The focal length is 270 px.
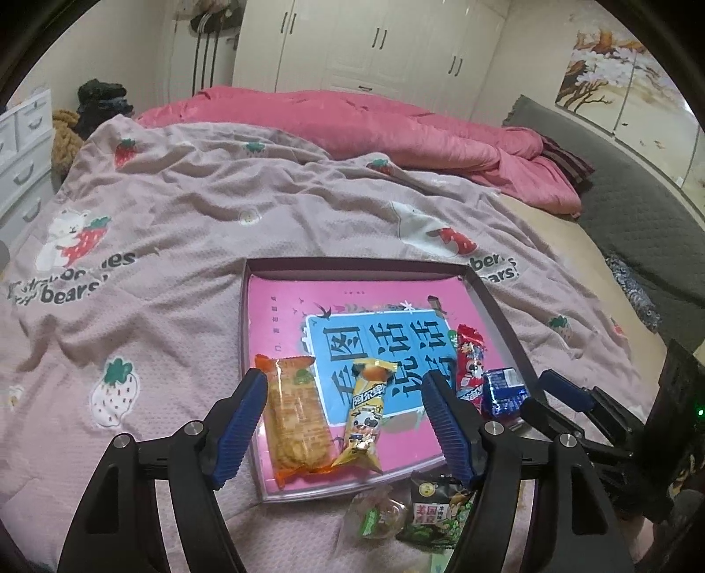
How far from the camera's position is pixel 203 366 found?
0.210 metres

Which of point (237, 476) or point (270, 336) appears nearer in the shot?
point (237, 476)

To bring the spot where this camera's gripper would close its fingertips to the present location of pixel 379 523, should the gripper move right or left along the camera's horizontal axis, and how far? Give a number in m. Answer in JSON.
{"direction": "right", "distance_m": 0.020}

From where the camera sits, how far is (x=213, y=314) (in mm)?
242

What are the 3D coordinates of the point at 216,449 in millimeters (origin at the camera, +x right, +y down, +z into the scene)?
(-39, 44, 65)

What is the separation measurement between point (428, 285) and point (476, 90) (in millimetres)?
3000

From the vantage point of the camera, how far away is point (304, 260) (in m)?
0.290

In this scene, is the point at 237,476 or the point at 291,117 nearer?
the point at 237,476

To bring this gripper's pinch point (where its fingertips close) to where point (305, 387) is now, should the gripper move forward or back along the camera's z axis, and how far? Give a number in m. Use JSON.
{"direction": "forward", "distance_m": 0.069}

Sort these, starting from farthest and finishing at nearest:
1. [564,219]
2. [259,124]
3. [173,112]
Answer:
[564,219] > [173,112] > [259,124]

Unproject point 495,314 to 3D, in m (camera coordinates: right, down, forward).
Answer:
(0.195, 0.016, 0.319)

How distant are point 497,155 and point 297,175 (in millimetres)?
831

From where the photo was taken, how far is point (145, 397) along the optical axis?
17.6 cm

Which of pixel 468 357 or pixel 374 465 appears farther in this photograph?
pixel 468 357

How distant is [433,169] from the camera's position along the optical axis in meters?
0.715

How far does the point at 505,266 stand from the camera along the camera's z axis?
1.280 ft

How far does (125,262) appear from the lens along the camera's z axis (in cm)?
23.1

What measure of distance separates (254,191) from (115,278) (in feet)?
0.808

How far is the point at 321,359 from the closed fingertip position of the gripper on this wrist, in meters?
0.119

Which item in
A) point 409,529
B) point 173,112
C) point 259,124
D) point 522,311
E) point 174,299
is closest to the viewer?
point 409,529

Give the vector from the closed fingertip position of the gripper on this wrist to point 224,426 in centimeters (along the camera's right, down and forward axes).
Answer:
(-3.9, 0.5, -5.6)

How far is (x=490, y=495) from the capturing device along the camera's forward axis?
4.7cm

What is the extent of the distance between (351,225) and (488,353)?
10.19 inches

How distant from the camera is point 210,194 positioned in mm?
328

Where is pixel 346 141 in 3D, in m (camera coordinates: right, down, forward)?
(-0.002, -0.378, 0.564)

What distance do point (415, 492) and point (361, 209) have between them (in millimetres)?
381

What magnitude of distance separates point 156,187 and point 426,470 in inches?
19.88
